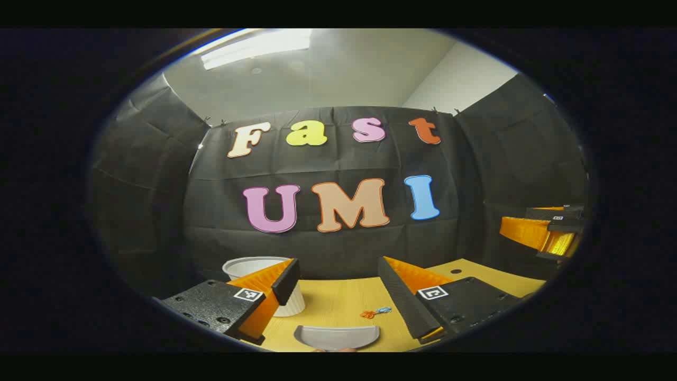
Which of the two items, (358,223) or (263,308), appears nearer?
(263,308)

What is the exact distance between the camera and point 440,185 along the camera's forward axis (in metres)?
0.665

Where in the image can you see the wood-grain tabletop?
(338,307)

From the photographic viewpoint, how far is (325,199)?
65.1 centimetres

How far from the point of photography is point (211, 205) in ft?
2.108

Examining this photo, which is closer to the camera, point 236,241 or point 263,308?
point 263,308

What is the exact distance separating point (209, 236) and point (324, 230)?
1.914ft

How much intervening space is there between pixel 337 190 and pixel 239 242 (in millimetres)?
503

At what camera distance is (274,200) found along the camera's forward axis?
0.656 meters

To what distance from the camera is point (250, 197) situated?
2.141 ft

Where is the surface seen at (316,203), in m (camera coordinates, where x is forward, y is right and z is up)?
(0.651, -0.088, -0.051)

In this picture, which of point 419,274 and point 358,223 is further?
point 358,223

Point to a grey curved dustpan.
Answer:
[337,337]

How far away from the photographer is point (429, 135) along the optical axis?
0.712 metres

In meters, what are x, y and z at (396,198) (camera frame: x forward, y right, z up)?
(0.658, 0.241, -0.031)

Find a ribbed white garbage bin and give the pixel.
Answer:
[254,267]

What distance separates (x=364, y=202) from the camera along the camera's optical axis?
2.132 ft

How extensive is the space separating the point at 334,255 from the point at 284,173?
0.430 metres

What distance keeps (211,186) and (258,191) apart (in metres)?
0.296

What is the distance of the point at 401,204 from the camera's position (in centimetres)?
65.1
